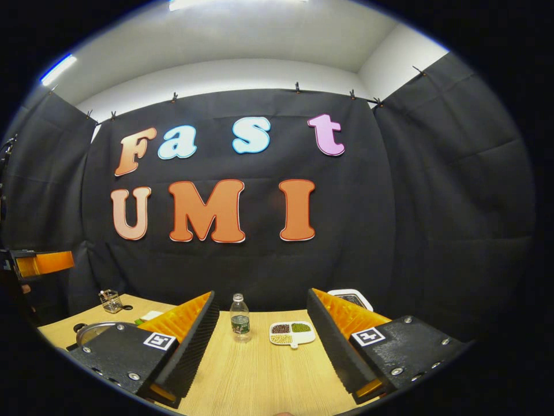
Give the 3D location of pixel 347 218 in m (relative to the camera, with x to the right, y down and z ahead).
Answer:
(0.357, 0.059, 0.890)

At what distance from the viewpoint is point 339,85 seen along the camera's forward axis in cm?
107.2

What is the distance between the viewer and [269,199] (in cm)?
85.6

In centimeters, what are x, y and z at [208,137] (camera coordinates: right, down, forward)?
(-35.1, -42.3, 86.0)

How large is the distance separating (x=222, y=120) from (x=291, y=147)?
0.42m

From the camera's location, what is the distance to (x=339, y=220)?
2.906 ft

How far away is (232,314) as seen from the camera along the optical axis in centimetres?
48.1

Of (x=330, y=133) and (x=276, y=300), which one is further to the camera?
(x=330, y=133)

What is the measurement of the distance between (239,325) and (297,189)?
0.70 m

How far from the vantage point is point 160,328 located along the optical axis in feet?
0.23

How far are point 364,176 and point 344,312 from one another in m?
0.97

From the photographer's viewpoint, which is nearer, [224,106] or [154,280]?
[154,280]

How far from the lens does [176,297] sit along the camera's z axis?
748 mm

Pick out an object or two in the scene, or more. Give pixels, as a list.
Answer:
- water bottle [239, 318]

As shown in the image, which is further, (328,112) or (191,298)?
(328,112)

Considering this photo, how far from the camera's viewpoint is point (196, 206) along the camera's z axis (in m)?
0.80

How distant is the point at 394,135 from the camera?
2.960 ft

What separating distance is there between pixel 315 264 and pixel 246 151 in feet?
2.33
